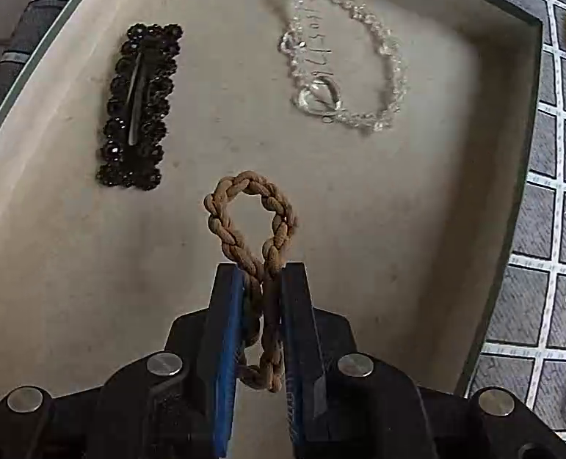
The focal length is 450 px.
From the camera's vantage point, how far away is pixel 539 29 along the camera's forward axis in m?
0.181

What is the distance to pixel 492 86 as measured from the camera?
208mm

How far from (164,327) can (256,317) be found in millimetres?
64

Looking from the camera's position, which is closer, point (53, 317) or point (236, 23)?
point (53, 317)

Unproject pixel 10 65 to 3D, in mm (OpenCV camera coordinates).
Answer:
(-143, -81, 194)

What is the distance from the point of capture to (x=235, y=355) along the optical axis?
9.6 centimetres

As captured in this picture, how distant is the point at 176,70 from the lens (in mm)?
196

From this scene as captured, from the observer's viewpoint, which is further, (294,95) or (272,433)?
(294,95)

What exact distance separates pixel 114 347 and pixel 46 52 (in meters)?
0.130

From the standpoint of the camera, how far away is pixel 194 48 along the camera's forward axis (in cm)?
19.9

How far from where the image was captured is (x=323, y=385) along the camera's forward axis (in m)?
0.083

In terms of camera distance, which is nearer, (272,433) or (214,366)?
(214,366)

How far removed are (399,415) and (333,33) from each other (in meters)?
0.184

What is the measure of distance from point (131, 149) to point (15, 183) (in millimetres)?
59

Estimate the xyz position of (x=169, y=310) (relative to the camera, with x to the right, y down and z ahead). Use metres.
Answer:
(-0.046, 0.034, 0.179)

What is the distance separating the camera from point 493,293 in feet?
0.524

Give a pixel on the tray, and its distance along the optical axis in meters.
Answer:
[514,130], 0.185 meters

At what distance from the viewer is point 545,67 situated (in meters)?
0.218
